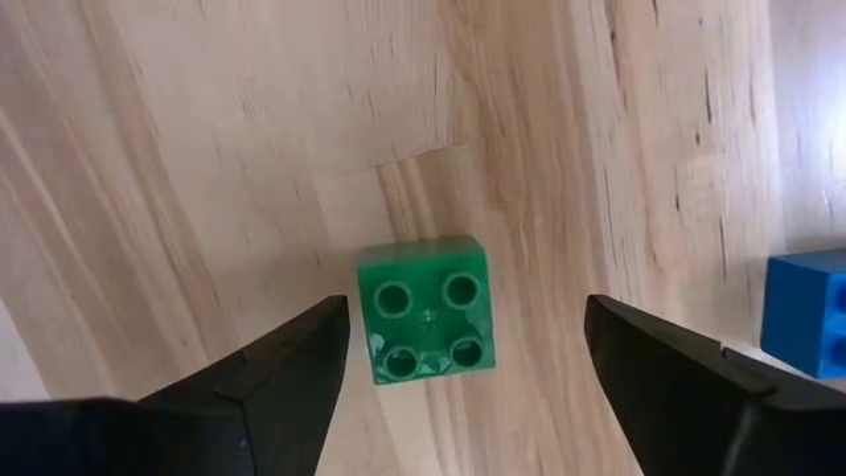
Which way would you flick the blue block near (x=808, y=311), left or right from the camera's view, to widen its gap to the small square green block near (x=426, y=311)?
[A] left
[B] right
[B]
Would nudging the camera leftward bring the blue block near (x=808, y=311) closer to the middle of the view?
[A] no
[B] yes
[A]
